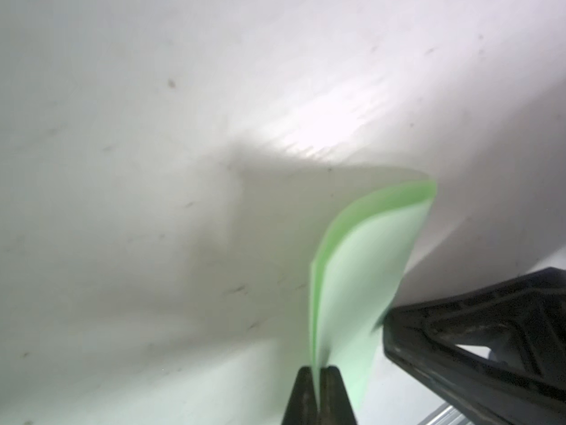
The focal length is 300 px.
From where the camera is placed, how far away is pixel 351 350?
0.413 ft

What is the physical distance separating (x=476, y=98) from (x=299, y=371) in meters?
0.09

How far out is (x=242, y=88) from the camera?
0.191ft

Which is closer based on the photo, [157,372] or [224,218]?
[224,218]

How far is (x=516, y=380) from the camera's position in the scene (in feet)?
0.36

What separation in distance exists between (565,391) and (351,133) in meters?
0.12

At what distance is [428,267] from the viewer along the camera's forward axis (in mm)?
116

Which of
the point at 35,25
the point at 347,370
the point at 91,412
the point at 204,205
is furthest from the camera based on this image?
the point at 347,370

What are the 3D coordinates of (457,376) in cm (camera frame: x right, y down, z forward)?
(7.2, 6.3, 11.6)

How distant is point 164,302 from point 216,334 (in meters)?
0.02

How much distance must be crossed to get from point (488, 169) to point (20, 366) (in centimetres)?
14.0

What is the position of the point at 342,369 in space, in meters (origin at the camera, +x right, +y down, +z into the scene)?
(0.026, 0.064, 0.130)

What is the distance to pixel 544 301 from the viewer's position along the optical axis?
0.13m

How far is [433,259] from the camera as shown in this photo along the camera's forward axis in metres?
0.11

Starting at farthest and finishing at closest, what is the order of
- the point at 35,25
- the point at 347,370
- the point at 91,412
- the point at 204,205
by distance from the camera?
1. the point at 347,370
2. the point at 91,412
3. the point at 204,205
4. the point at 35,25

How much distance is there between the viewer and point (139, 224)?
0.224ft

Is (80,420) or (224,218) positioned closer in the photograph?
(224,218)

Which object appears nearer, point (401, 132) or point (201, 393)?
point (401, 132)

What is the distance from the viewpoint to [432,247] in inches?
4.30

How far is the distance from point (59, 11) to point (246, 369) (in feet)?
0.34

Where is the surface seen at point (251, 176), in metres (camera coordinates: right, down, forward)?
(-0.007, -0.008, 0.069)

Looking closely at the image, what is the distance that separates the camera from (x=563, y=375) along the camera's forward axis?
110mm
